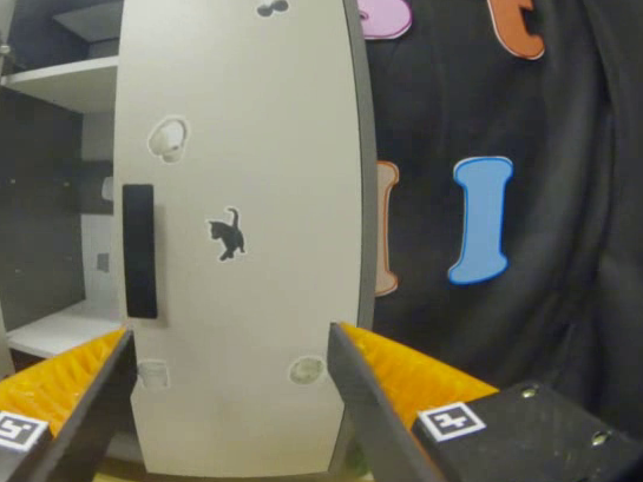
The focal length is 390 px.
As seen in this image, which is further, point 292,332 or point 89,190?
point 89,190

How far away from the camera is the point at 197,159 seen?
34.0cm

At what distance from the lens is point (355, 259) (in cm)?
37.5

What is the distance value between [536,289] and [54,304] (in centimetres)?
105.7

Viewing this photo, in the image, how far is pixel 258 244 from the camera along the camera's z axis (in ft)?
1.180

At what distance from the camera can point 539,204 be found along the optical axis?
0.806 meters

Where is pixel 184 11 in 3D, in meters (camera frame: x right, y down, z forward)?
(-0.134, -0.277, 0.312)

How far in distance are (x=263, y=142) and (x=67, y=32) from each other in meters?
0.509

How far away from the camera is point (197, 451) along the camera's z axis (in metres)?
0.399

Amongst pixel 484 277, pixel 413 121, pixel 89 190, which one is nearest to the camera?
pixel 89 190

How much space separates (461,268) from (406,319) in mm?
177

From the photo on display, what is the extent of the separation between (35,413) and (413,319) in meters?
0.832

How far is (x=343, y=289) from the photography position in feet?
1.237

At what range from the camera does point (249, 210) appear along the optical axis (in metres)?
0.354

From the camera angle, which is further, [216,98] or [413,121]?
[413,121]

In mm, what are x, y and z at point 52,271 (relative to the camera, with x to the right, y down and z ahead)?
(-450, 81, 529)

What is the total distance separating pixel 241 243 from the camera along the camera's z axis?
1.172ft

